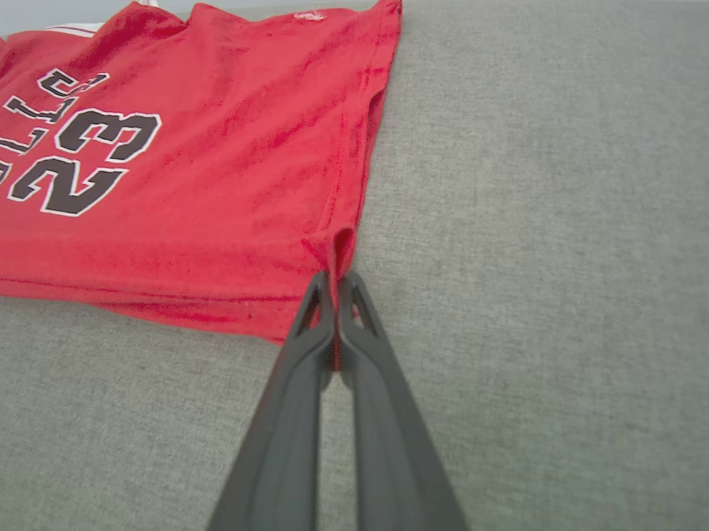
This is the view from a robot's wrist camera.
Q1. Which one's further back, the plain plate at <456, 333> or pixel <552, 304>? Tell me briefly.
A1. I can't see the plain plate here.

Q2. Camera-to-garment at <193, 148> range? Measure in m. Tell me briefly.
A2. Roughly 0.217 m.

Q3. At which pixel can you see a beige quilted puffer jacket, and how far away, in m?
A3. I can't see the beige quilted puffer jacket here.

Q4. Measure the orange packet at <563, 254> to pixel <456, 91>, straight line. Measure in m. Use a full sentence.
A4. I can't answer that: there isn't an orange packet in the photo.

